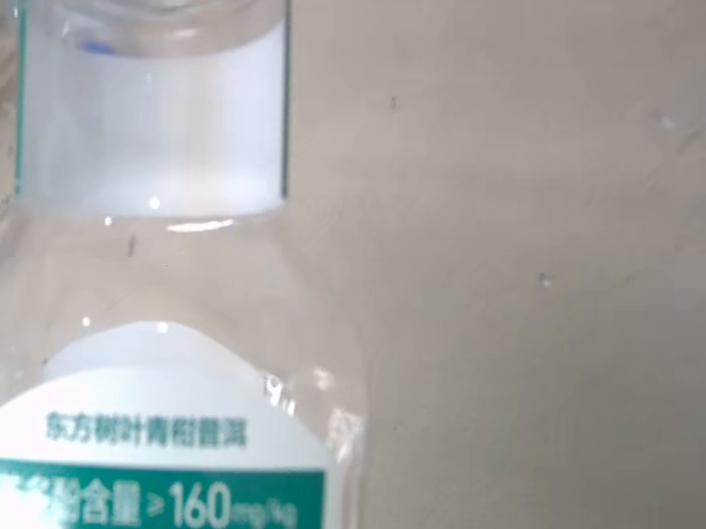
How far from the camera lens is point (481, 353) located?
0.221m

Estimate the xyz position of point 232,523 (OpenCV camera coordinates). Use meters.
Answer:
(-0.013, 0.025, 0.068)

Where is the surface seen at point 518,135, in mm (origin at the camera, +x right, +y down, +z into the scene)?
(48, -38, 243)

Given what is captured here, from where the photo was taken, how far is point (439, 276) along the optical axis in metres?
0.234

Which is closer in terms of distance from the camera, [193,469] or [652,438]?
[193,469]

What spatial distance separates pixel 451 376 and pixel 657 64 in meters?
0.103

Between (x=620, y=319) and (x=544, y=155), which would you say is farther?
(x=544, y=155)

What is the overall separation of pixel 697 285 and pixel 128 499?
182 millimetres

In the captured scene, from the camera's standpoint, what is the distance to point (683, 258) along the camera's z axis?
0.215 metres

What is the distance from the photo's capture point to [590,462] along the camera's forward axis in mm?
203

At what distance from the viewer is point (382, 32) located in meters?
0.275

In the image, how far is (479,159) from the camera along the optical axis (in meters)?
0.244

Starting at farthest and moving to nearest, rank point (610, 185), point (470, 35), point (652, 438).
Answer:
point (470, 35) → point (610, 185) → point (652, 438)

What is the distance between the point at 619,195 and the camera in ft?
0.743

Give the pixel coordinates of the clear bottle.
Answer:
[146,335]

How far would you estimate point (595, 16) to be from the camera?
0.815ft

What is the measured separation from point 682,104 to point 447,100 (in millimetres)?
64

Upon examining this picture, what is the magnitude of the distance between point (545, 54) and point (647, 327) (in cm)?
8.9
